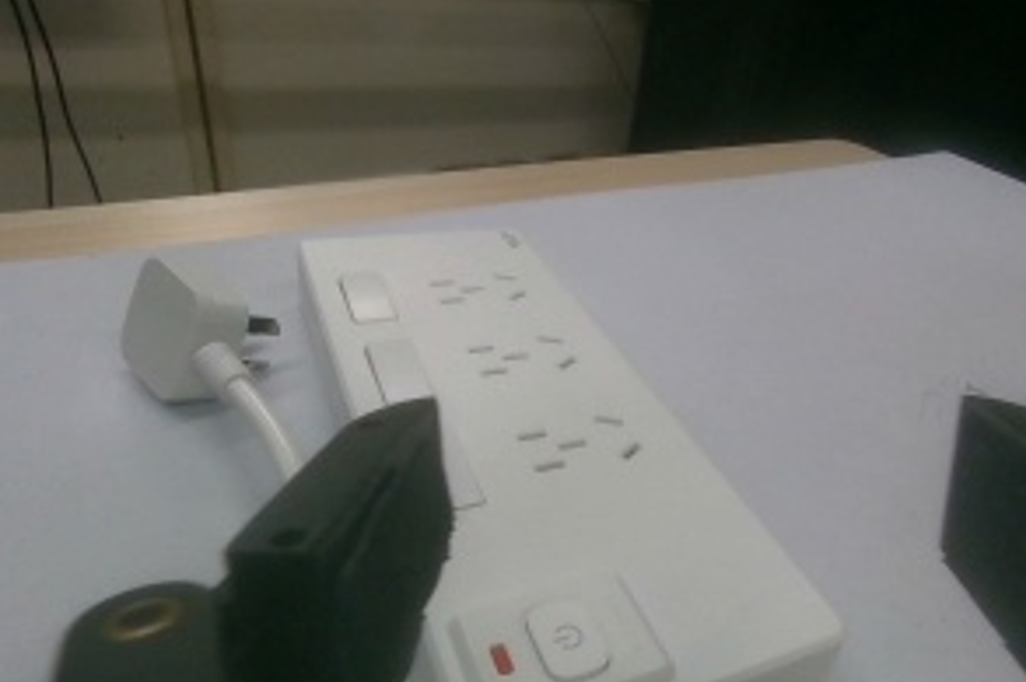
the plug at column 187, row 309 vs the switch at column 569, row 641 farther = plug
3D distance between the switch at column 569, row 641 and the plug at column 187, row 309 (cm) = 15
